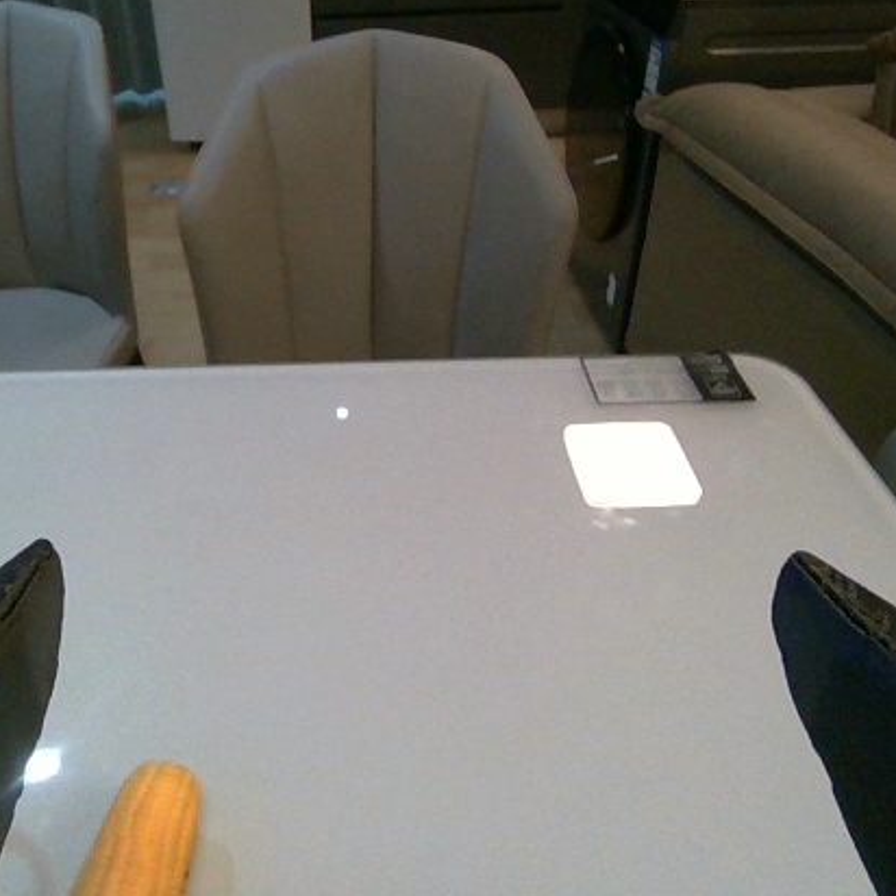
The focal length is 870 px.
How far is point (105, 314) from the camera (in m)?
1.524
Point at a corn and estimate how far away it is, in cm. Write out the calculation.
Pixel: (140, 853)
Edge pixels: (104, 824), (193, 846)
Size in the image = √((193 - 104)² + (846 - 824)²) = 92 px
Actual size ≈ 4.1 cm
Distance = focal length × actual size / size in the image = 870 × 4.1 / 92 = 38.8 cm
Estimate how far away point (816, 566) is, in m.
0.094
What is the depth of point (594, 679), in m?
0.515
